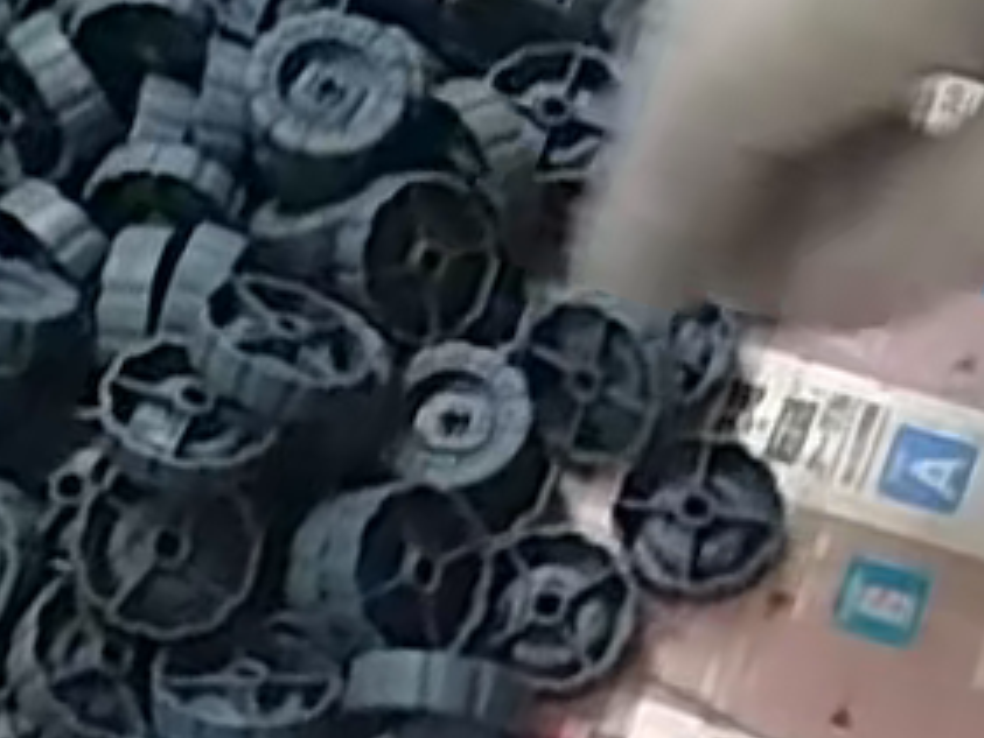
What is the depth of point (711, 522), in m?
0.486
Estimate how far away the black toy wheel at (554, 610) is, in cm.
48.1
